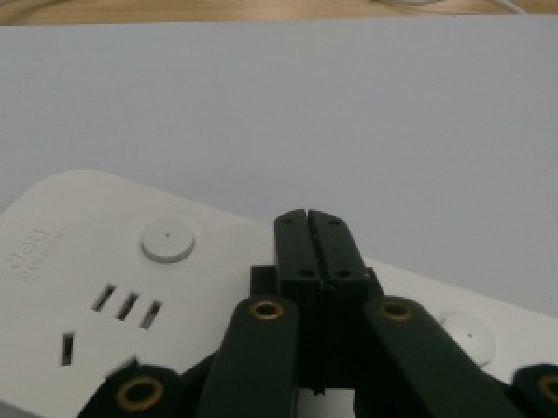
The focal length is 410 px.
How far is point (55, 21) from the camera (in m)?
0.28
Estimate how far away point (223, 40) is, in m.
0.26
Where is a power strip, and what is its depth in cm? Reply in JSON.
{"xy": [40, 280], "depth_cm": 10.0}
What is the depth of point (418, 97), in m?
0.24
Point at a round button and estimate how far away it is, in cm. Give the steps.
Location: (170, 241)
Endpoints: (140, 241), (195, 241)
Span in the image = 195 - 140 = 55 px
True span ≈ 1.4 cm
Depth = focal length · true span / span in the image = 410 · 1.4 / 55 = 10.4 cm
